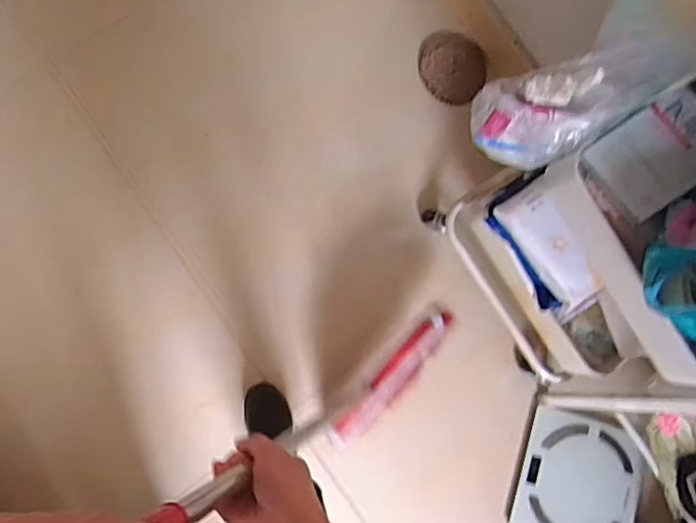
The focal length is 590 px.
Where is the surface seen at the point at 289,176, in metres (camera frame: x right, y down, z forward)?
(-0.116, -0.167, 1.156)

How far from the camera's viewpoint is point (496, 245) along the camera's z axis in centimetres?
106.7

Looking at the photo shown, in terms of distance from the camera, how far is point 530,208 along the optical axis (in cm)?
96.2

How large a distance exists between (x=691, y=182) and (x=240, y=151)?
0.76 meters

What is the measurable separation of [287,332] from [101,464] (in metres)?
0.41

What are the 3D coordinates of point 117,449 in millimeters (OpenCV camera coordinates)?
(-425, 346, 1061)

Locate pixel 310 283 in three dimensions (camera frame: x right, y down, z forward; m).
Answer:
(-0.076, 0.044, 1.164)

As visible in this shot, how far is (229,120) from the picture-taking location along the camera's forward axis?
3.758 feet

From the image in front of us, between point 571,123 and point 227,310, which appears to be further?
point 227,310

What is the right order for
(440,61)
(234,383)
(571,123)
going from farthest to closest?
1. (440,61)
2. (234,383)
3. (571,123)

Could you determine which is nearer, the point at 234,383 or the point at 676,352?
the point at 676,352

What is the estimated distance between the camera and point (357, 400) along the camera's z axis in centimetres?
102.1

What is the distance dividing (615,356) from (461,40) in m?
0.71

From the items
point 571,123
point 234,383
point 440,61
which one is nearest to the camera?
point 571,123

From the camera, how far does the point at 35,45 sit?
3.611ft

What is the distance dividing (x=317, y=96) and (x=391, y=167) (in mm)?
202

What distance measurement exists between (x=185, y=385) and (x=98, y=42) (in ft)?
2.21

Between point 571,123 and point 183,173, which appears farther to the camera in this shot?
point 183,173

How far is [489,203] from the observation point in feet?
3.36

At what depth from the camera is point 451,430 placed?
4.006 feet

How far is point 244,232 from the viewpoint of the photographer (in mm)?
1143

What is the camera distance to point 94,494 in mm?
1038

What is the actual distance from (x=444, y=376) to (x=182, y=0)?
2.985 ft
